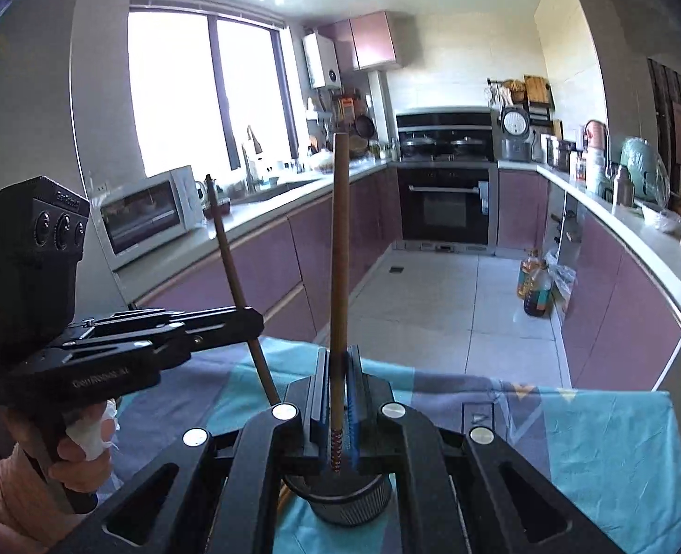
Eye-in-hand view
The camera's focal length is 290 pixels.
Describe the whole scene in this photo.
This is a bright kitchen with purple cabinets, pale counters and a light tiled floor. In the foreground, a black gripper is over a blue and grey patterned cloth with a dark mesh cup and wooden sticks, and a hand holds another black gripper on the left. Appliances, pans and bottles are arranged around the room.

How far does the toaster oven at (151, 211) sit from the spot at (516, 322)?
Estimated: 1.86 m.

Where along the depth axis is the spot at (449, 308), counting from the camera?
About 1.69 m from the camera.

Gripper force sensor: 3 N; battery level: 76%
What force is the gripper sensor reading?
The gripper force sensor is reading 3 N.

depth from camera for the spot at (298, 196)
About 1.26 m.

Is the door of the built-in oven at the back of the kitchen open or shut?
The built-in oven's door is shut.

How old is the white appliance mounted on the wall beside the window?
I can't tell its age from the photo.

